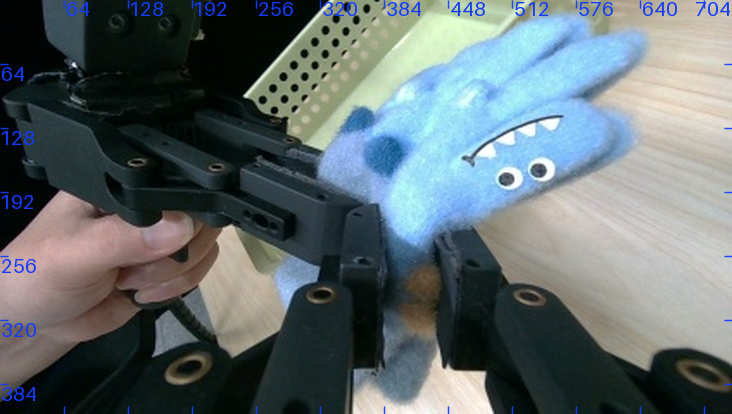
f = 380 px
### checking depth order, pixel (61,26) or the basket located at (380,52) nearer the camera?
Pixel (61,26)

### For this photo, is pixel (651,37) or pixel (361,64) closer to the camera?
Pixel (651,37)

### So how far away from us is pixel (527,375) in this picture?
About 51mm

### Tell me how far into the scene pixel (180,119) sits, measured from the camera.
About 159mm

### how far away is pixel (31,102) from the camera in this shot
About 126mm

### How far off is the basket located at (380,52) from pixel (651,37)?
About 239mm

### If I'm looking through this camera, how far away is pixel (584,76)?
About 83mm

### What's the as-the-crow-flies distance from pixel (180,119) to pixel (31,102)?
About 47mm

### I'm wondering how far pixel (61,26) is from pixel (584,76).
About 170mm

